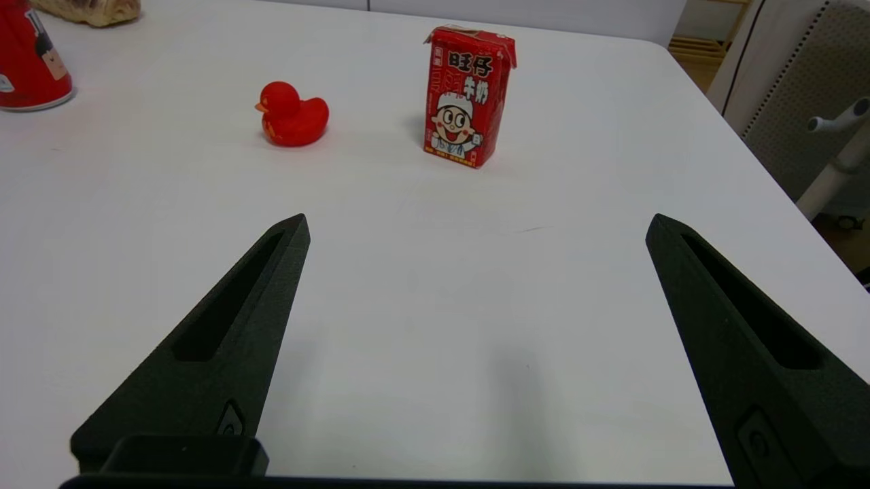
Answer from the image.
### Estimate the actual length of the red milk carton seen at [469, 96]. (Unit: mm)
close to 91 mm

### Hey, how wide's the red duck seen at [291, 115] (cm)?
It measures about 5.1 cm.

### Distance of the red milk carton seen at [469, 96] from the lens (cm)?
Depth: 30.5 cm.

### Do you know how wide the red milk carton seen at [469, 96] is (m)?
Something like 0.056 m.

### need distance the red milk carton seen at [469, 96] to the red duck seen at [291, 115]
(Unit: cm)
It comes to 13.3 cm.

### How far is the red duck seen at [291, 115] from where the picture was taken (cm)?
The red duck seen at [291, 115] sits about 32.7 cm away.

